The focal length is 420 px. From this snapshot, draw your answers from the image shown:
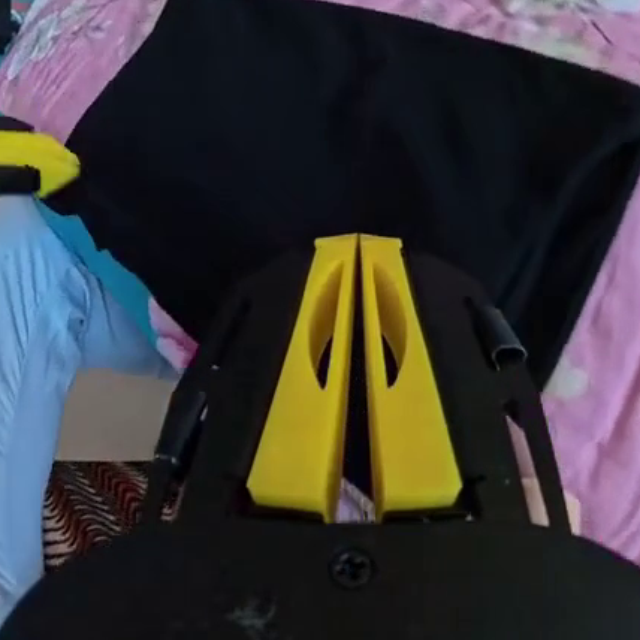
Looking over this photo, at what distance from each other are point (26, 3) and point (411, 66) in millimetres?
762

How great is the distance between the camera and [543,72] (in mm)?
225

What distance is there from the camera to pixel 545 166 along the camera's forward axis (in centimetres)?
21.8

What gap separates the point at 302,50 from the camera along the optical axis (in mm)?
301

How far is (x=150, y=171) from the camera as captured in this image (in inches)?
13.08

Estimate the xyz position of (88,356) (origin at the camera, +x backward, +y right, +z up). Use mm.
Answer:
(-555, -327, -62)

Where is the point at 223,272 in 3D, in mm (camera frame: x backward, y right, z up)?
(-299, -70, 33)

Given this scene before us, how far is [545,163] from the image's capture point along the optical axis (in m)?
0.218

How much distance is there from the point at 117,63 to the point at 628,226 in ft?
1.807

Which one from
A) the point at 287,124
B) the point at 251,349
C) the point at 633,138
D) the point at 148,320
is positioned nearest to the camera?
the point at 251,349

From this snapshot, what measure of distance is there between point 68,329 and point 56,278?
6.0 cm

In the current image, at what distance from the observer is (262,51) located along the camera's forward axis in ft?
1.032

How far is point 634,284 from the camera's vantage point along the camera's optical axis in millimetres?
209

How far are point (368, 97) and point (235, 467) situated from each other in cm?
27.7

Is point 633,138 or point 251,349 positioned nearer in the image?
point 251,349

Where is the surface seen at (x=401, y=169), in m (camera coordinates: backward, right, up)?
(-0.253, 0.052, 0.096)

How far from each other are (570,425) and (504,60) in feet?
0.801

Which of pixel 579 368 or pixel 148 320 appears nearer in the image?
pixel 579 368

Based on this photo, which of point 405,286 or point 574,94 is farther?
point 574,94

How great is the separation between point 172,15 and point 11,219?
0.301 metres

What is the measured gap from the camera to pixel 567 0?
26.7 centimetres

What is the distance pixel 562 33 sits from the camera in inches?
10.17

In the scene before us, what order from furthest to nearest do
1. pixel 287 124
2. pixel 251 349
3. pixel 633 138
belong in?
1. pixel 287 124
2. pixel 633 138
3. pixel 251 349
